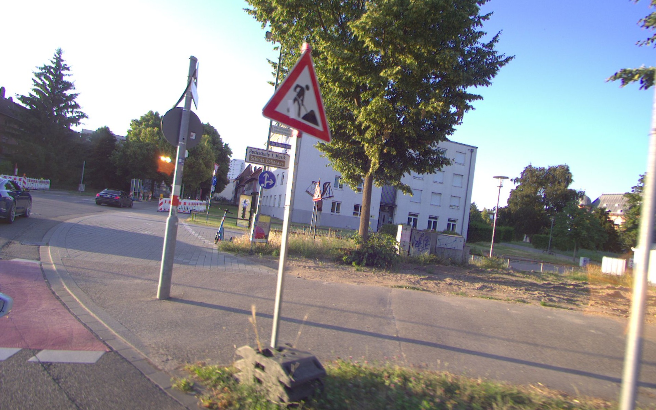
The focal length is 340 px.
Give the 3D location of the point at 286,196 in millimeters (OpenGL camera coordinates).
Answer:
(-4945, 1889, -38712)

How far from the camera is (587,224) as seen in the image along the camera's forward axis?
31.7 meters

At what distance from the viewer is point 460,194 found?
4278cm

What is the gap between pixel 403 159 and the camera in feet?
37.0

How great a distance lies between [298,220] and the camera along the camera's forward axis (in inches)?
1424

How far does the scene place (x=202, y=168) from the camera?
1674 inches

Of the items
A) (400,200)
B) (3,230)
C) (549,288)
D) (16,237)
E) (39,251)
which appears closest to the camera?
(39,251)

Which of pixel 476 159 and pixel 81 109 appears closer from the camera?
pixel 476 159

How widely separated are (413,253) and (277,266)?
664cm

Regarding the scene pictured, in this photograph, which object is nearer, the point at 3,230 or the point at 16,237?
the point at 16,237

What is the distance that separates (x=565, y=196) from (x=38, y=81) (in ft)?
282

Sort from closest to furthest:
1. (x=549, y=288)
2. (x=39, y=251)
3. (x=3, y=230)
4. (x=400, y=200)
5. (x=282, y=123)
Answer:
(x=282, y=123) → (x=39, y=251) → (x=3, y=230) → (x=549, y=288) → (x=400, y=200)

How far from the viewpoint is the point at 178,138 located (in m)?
5.05

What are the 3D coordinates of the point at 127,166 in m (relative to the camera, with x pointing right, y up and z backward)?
(-42.20, 9.58, -70.35)

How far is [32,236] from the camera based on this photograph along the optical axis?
9.14 m

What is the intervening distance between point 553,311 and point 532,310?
1.89 feet

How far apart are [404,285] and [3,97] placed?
73204 mm

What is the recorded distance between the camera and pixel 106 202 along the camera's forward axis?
2675 cm

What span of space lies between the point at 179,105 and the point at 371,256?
7.36 meters

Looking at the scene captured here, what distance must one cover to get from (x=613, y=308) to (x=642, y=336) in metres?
2.98

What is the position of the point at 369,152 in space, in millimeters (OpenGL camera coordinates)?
(1146, 1695, -9613)

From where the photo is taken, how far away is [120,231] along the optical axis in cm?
1223

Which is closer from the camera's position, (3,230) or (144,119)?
(3,230)
